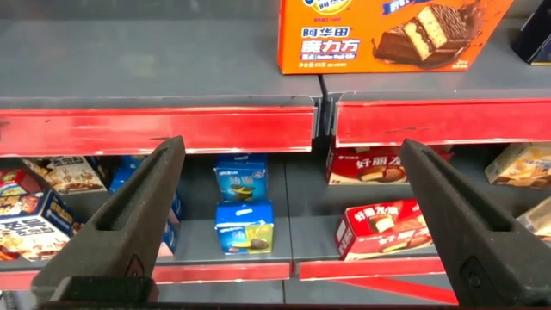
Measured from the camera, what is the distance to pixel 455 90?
0.796ft

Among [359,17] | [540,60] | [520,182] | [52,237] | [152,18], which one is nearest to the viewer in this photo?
[359,17]

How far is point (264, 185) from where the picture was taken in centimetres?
58.2

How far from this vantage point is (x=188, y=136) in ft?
0.79

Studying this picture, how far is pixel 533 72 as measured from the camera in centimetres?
26.3

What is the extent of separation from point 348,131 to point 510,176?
2.056ft

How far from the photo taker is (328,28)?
224 mm

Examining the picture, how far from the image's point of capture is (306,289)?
719mm

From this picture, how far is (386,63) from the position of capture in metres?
0.25

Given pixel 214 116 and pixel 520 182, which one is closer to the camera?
pixel 214 116

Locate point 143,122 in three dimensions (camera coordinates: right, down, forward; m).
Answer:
(-0.110, -0.028, 0.234)

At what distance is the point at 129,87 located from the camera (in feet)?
0.79

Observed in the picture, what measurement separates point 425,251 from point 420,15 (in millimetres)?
490

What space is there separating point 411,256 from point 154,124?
545 millimetres

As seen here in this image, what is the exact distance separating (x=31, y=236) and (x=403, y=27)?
0.65m

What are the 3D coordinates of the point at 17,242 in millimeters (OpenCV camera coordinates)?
(-465, 156, 502)

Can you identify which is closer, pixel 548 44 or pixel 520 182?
pixel 548 44

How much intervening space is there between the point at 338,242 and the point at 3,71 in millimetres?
557

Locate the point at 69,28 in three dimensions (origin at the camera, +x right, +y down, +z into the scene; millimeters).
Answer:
(-228, -141, 307)

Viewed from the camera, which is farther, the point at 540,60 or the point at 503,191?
the point at 503,191

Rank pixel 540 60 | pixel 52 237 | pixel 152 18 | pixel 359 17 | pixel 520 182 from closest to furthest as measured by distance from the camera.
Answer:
1. pixel 359 17
2. pixel 540 60
3. pixel 152 18
4. pixel 52 237
5. pixel 520 182

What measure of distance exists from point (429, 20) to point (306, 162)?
1.674 feet

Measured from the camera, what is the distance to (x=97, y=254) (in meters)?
0.07
